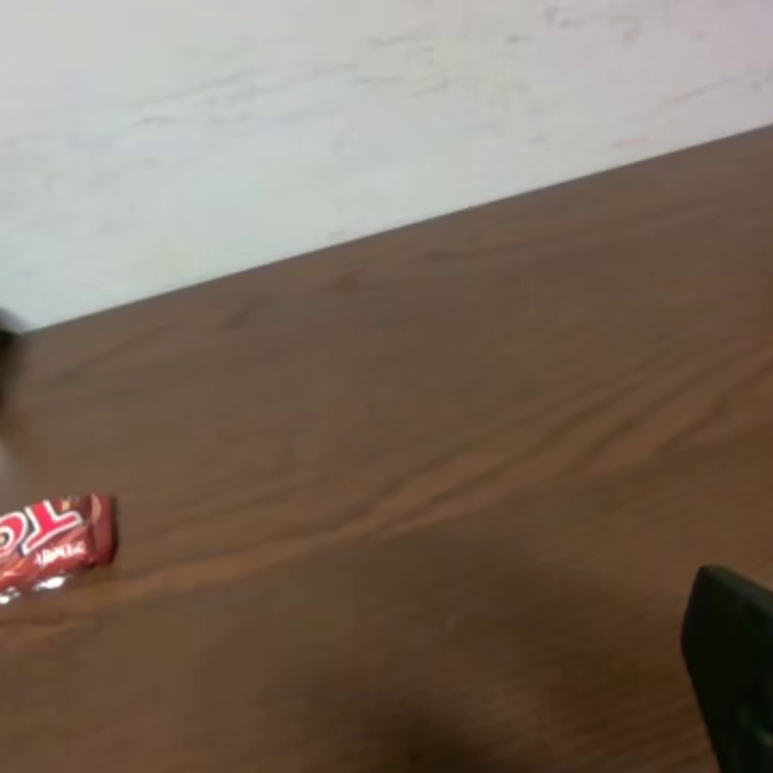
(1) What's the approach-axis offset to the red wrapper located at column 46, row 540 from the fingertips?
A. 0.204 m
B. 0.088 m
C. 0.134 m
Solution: A
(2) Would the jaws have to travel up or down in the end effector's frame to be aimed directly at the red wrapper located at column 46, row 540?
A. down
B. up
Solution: A
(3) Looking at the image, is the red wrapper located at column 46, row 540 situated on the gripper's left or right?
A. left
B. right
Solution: A
